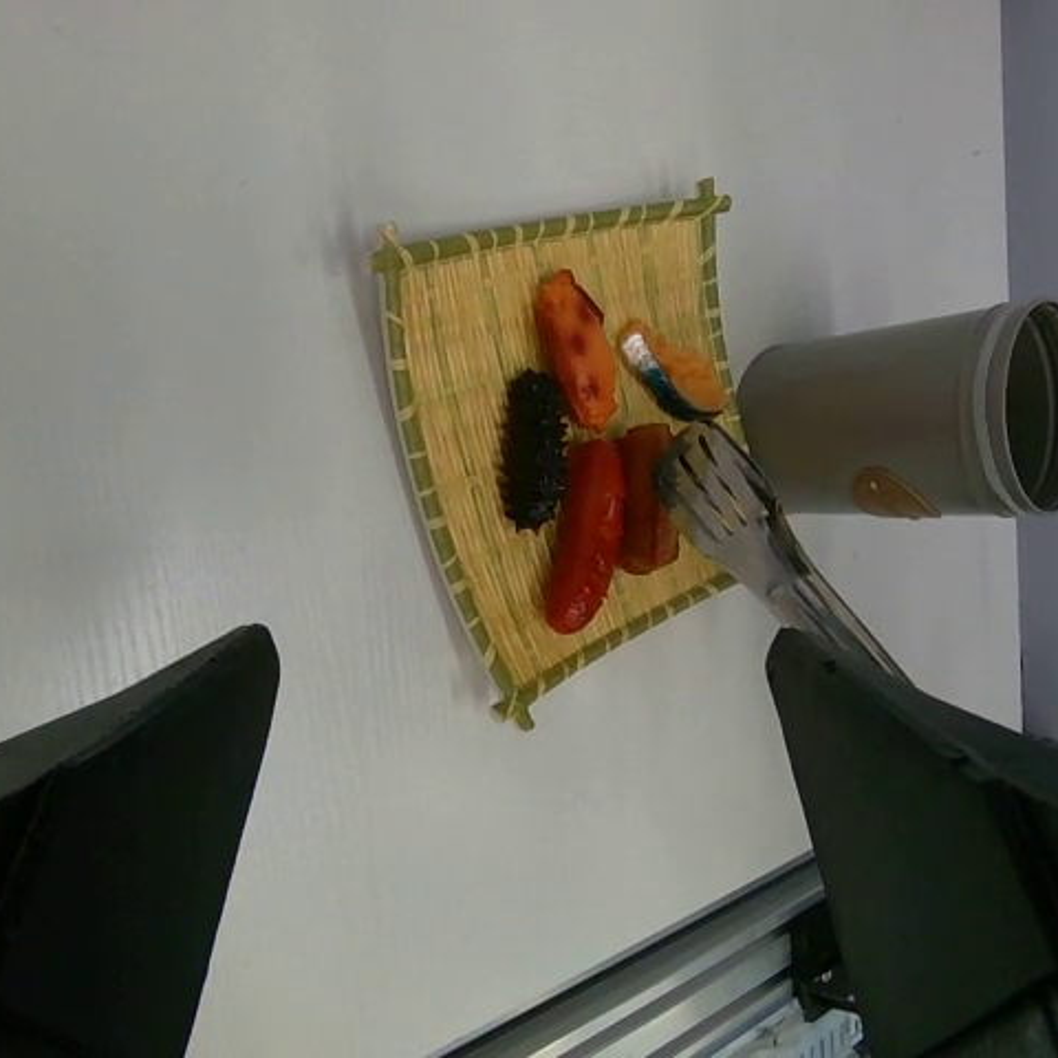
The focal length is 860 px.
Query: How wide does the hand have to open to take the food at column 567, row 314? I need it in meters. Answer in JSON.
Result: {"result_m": 0.030}
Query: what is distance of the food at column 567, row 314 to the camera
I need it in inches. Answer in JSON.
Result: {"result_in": 15.8}
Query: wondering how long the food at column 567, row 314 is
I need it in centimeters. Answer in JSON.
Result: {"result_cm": 7.4}
